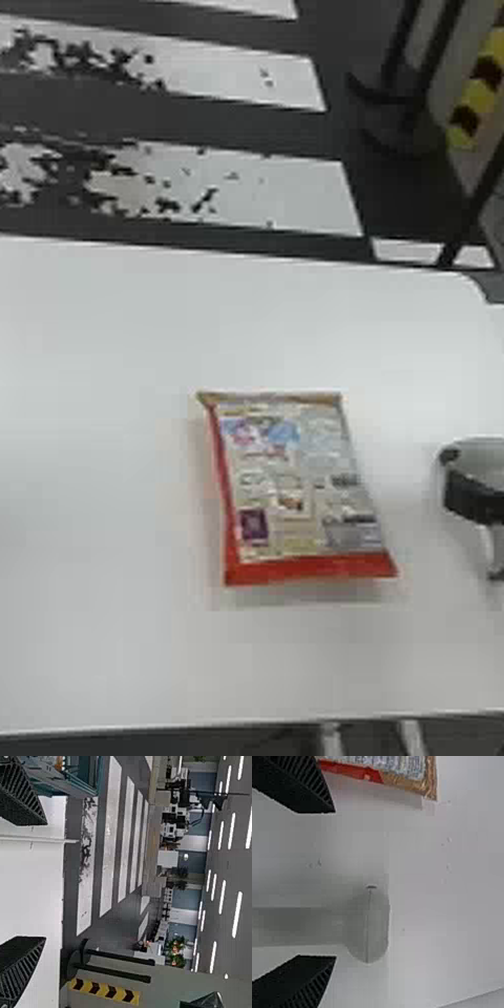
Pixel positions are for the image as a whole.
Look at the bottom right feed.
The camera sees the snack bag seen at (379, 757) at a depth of 0.281m.
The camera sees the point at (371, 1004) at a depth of 0.313m.
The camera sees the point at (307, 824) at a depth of 0.290m.
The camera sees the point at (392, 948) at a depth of 0.327m.
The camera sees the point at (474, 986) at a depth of 0.384m.
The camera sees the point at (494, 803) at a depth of 0.413m.
